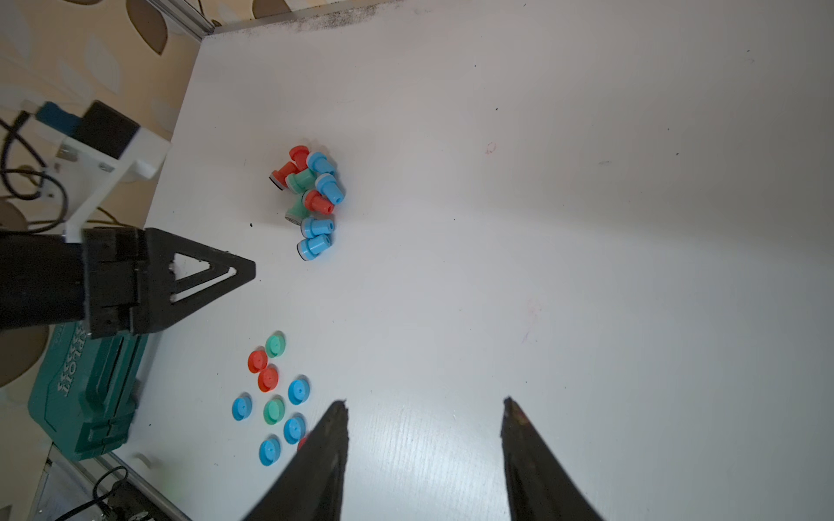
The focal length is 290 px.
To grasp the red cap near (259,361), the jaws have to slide left.
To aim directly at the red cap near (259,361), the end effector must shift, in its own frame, down.
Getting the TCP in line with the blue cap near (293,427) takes 0.157 m to the left and 0.238 m down.
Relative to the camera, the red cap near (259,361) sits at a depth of 0.382 m.
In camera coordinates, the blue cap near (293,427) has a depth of 0.347 m.
